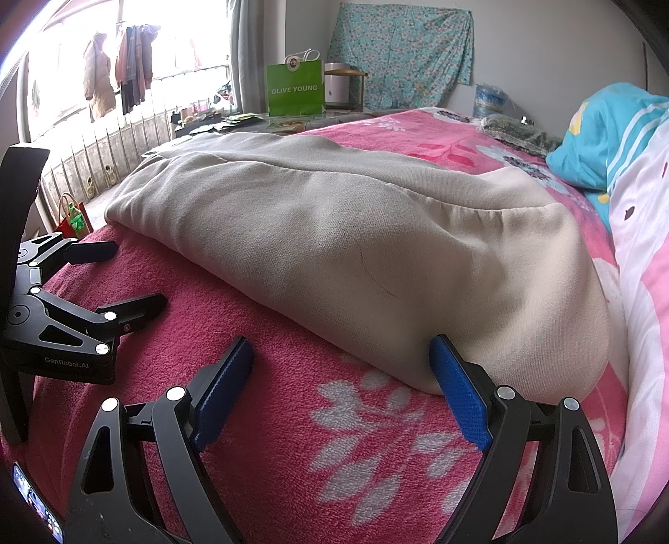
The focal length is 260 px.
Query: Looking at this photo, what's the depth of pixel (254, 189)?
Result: Roughly 18.1 cm.
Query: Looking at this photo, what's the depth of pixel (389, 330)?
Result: Roughly 12.9 cm.
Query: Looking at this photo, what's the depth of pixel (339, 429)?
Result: Roughly 11.5 cm.
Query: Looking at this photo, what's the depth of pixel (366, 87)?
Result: Roughly 383.1 cm.
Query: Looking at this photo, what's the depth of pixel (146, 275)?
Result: Roughly 18.9 cm.
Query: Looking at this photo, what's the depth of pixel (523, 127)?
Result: Roughly 86.0 cm.
